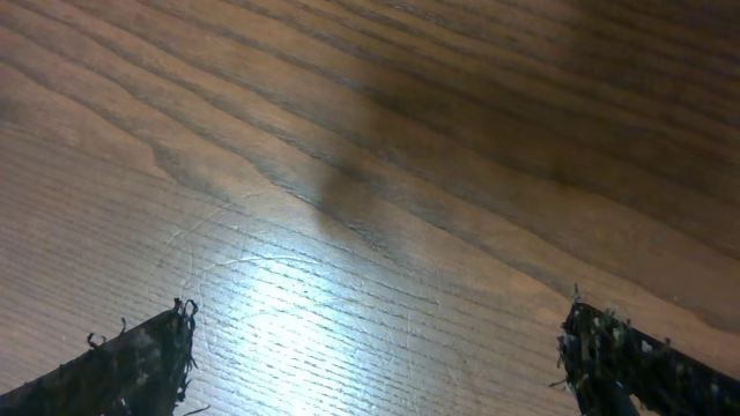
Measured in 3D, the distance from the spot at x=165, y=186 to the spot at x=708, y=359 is 0.225 m.
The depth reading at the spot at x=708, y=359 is 0.142 m.
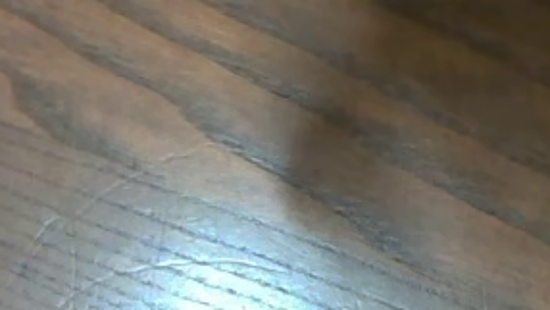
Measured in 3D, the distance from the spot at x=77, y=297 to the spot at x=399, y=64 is 0.102 m.
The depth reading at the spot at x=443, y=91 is 0.141 m.
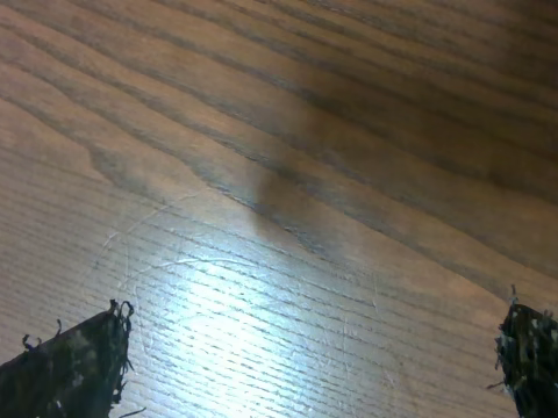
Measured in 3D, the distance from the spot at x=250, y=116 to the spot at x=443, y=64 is 0.074 m.
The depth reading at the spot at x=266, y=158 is 0.148 m.
